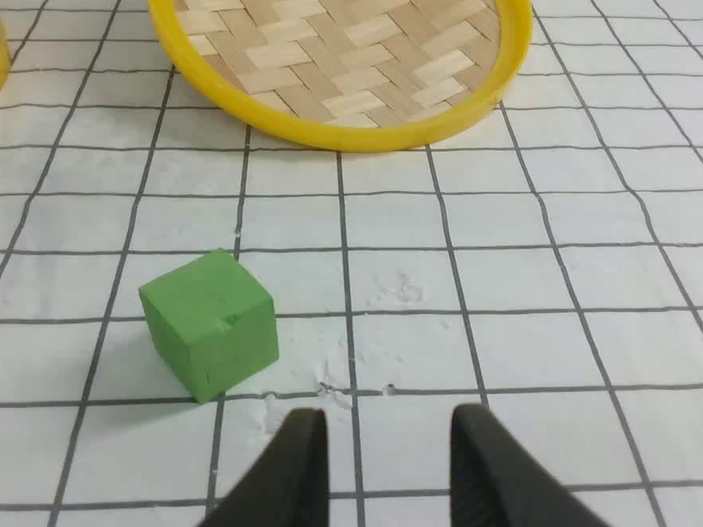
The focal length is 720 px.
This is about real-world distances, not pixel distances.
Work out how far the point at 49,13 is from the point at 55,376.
They're about 12.5 inches apart.
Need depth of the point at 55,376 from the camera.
10.4 inches.
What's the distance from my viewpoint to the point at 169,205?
It's 13.3 inches away.
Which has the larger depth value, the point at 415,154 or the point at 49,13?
The point at 49,13, by depth.
